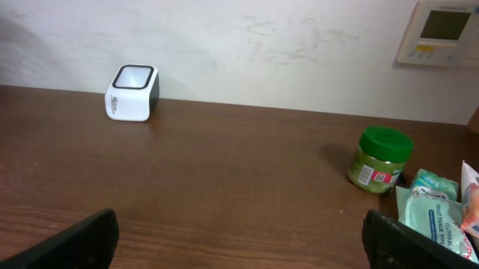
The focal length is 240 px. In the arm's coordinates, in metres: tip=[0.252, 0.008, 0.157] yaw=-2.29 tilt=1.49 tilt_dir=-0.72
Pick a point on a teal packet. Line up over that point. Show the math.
Teal packet: pixel (428, 205)
Where the gripper would land: below the picture
Gap right in the picture ≈ 0.240 m
Gap up in the picture ≈ 0.150 m
Picture right, in the arm's axes = (cos(yaw), sin(yaw)) = (cos(-2.29), sin(-2.29)) = (-0.659, -0.752)
Picture up, in the arm's axes = (-sin(yaw), cos(yaw)) = (0.752, -0.659)
Move = gap right × picture right + gap up × picture up = 0.240 × (-0.659, -0.752) + 0.150 × (0.752, -0.659) = (-0.045, -0.279) m
New position = tip + move = (0.252, 0.008) + (-0.045, -0.279) = (0.207, -0.271) m
Distance to move = √((-0.045)² + (-0.279)²) = 0.283 m
Lined up already (within 0.02 m)? 0.283 ≥ 0.02, so no
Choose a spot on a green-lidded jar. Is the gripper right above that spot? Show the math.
Green-lidded jar: pixel (385, 148)
Where the gripper would land: below the picture
Gap right in the picture ≈ 0.209 m
Gap up in the picture ≈ 0.219 m
Picture right, in the arm's axes = (cos(yaw), sin(yaw)) = (cos(-2.29), sin(-2.29)) = (-0.659, -0.752)
Picture up, in the arm's axes = (-sin(yaw), cos(yaw)) = (0.752, -0.659)
Move = gap right × picture right + gap up × picture up = 0.209 × (-0.659, -0.752) + 0.219 × (0.752, -0.659) = (0.027, -0.301) m
New position = tip + move = (0.252, 0.008) + (0.027, -0.301) = (0.279, -0.293) m
Distance to move = √(0.027² + (-0.301)²) = 0.302 m
Lined up (within 0.02 m)? 0.302 ≥ 0.02, so no
